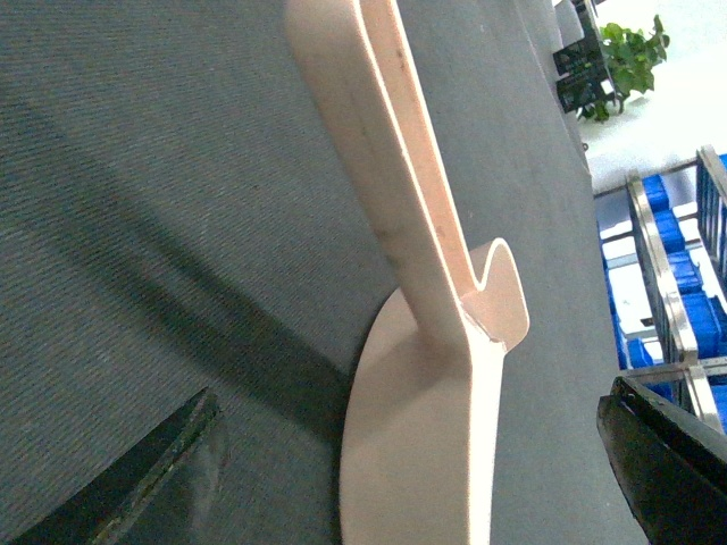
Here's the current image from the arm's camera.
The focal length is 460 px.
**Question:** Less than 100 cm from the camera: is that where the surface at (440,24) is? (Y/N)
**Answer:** Y

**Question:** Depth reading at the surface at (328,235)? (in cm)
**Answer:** 24.0 cm

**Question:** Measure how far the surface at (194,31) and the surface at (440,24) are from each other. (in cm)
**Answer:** 40.1 cm

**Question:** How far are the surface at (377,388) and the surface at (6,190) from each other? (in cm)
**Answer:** 14.3 cm

